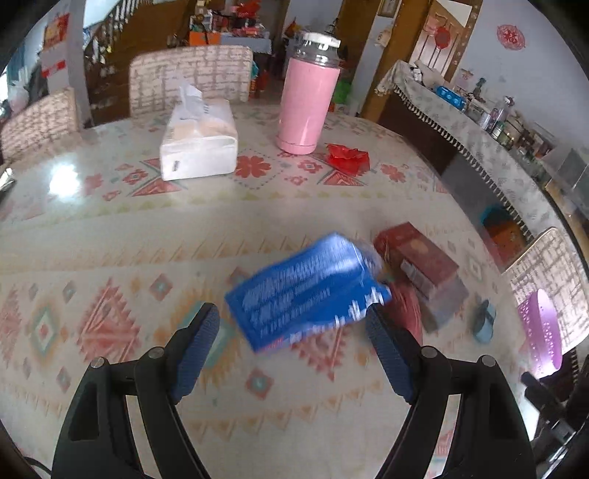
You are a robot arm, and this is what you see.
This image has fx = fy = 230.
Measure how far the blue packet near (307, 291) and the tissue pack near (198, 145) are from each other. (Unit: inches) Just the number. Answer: 7.7
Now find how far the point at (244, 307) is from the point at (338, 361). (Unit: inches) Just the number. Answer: 3.6
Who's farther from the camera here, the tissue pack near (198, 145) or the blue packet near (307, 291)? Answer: tissue pack
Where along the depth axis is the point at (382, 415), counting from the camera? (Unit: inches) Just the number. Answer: 5.5
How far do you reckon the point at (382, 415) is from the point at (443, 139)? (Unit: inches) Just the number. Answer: 56.5
